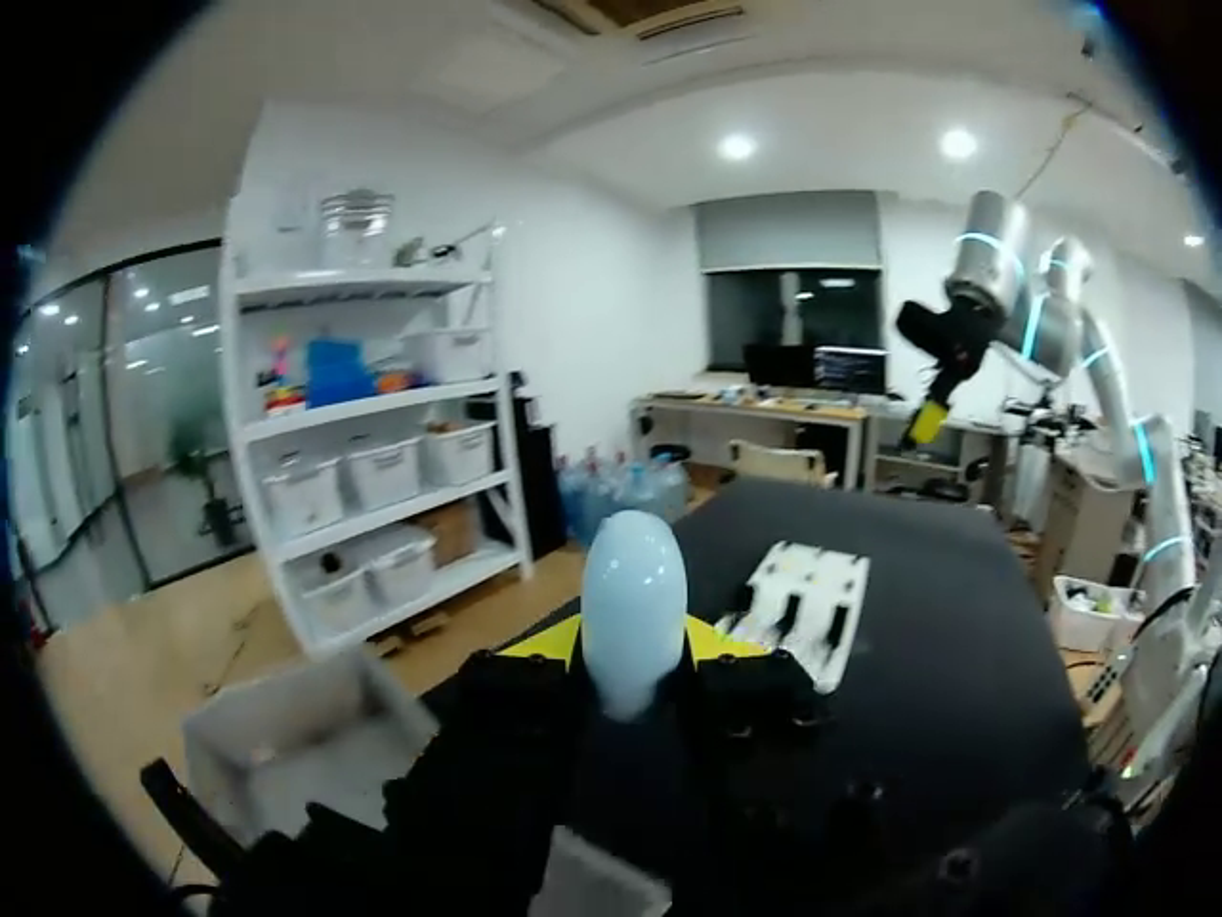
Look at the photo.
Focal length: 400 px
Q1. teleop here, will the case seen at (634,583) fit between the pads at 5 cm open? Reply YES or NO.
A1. YES

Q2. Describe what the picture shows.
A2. A gripper with yellow fingertips holds a smooth, pale blue rounded object near a black table with a white slotted holder on it, in a room with white storage shelves, a second robot arm and a desk with monitors.

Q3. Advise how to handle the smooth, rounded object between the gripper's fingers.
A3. Grip it gently and steadily

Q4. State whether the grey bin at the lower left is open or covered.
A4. Open

